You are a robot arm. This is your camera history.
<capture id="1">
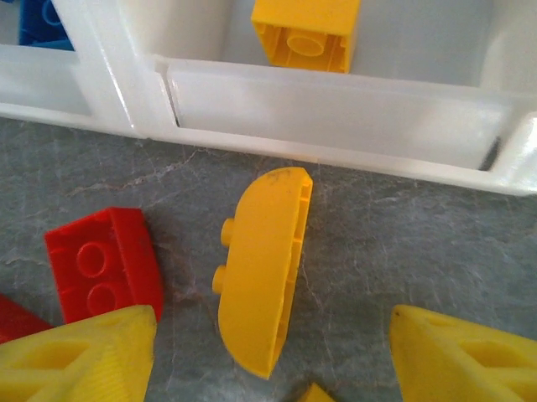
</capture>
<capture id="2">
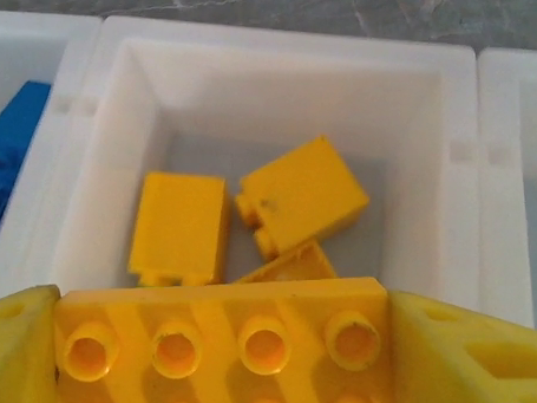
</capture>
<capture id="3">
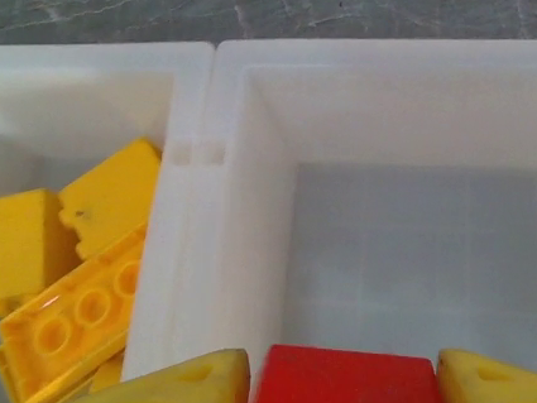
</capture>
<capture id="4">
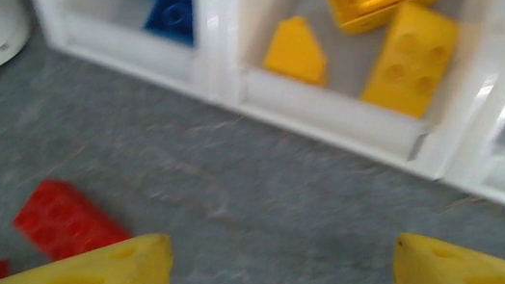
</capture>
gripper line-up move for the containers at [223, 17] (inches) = left by 1.1; up by 1.4
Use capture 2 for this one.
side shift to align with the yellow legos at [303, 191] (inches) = right by 1.1
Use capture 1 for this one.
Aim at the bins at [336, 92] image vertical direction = up
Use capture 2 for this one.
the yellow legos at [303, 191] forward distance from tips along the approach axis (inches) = 3.1
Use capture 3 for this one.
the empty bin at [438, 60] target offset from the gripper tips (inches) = right by 1.0; up by 1.8; forward by 2.5
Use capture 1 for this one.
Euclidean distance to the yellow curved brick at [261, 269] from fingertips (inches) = 0.6
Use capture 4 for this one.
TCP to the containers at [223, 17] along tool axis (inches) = 4.1
